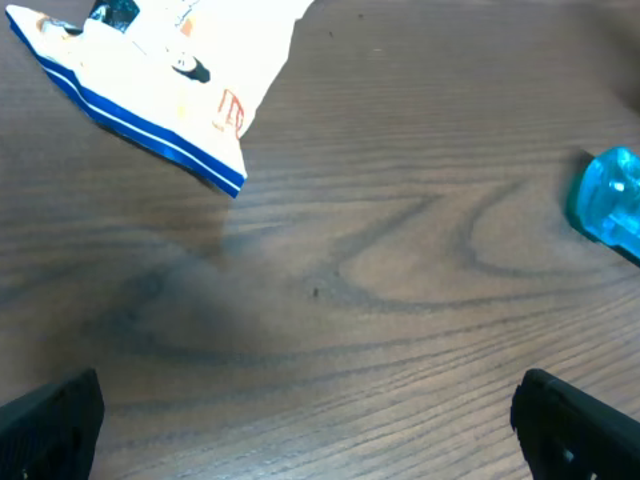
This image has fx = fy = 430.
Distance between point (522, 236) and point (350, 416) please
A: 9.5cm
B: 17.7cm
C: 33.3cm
B
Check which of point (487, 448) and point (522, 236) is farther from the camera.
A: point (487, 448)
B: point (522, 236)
B
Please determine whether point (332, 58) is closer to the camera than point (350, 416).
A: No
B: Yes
A
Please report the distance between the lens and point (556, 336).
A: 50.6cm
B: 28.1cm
B
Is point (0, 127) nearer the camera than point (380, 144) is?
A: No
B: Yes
B
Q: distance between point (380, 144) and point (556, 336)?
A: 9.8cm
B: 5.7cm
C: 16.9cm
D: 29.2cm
C
